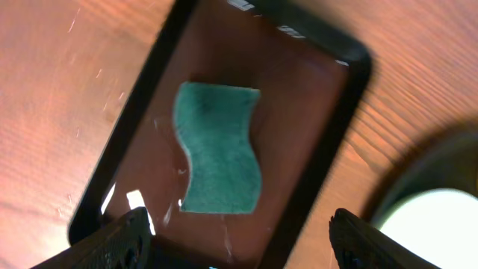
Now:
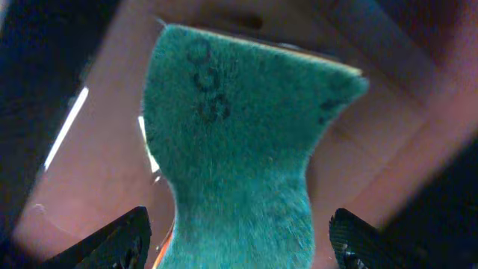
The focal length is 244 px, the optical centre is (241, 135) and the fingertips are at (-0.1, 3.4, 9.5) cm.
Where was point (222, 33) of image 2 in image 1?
[203, 83]
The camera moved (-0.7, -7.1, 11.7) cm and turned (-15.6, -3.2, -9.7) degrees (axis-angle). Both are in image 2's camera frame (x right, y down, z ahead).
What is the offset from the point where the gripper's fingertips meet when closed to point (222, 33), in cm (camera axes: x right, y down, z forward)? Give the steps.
Same point in image 1: (203, 83)
Lens distortion: small, but the point shifts too little to triangulate reliably
Depth by eye ≈ 9.9 cm
Right of the camera = (x - centre x) · depth / focal length = (222 - 241) · 9.9 / 244 = -0.8 cm
Down from the camera = (y - centre y) · depth / focal length = (33 - 135) · 9.9 / 244 = -4.1 cm
Offset = (right, down, depth) - fingertips = (-0.8, -4.1, 9.9) - (-0.1, 3.4, 9.5) = (-0.7, -7.5, 0.4) cm
Is that point where the fingertips would close? no
